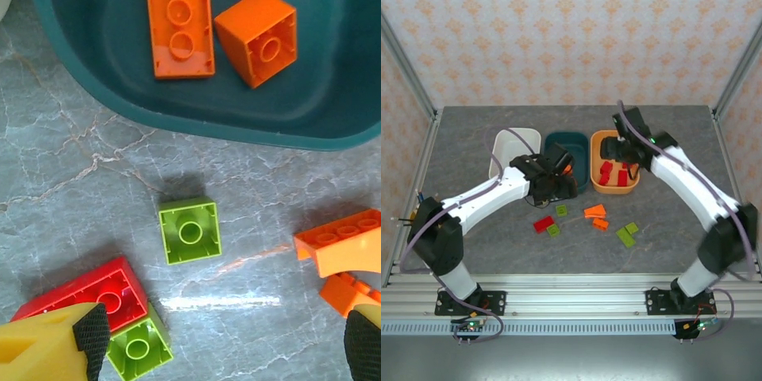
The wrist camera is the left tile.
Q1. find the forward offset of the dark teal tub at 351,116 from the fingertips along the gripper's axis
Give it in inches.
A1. 4.1 inches.

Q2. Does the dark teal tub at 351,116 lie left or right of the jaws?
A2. Right.

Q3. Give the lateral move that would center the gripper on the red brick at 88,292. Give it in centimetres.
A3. Left: 7.6 centimetres.

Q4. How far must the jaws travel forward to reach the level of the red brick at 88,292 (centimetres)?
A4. 6.6 centimetres.

